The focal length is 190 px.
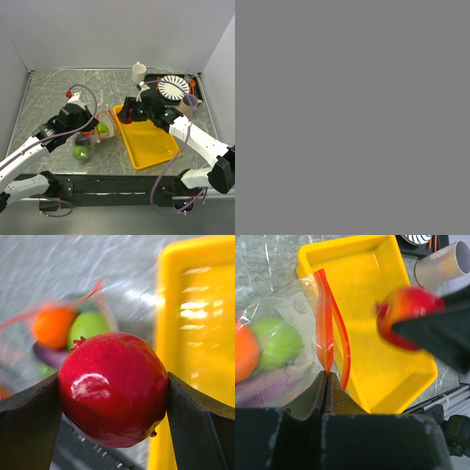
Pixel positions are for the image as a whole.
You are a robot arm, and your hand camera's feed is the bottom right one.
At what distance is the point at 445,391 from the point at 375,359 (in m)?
0.33

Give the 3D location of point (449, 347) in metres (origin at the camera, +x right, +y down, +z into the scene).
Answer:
(0.087, -0.004, 0.180)

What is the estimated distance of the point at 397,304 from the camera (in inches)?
7.91

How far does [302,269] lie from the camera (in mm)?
307

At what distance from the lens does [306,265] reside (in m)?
0.30

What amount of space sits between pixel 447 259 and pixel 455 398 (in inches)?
17.45

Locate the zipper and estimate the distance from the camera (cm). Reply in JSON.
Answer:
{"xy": [323, 322], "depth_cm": 14.2}

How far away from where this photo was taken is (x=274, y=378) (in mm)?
230

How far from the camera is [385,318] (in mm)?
207

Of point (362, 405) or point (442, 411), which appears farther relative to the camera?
point (442, 411)

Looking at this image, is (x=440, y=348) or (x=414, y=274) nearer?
(x=440, y=348)

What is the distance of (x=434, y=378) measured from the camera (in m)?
0.51

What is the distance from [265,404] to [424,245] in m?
0.62

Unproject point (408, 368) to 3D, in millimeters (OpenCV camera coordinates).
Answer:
(151, 45, 538)

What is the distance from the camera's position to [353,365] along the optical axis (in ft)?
1.41

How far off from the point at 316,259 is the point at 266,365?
229 millimetres

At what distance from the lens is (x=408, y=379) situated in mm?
531

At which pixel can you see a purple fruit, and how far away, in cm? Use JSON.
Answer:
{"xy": [253, 386], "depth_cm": 22.4}

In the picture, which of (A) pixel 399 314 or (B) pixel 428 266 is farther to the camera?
(B) pixel 428 266
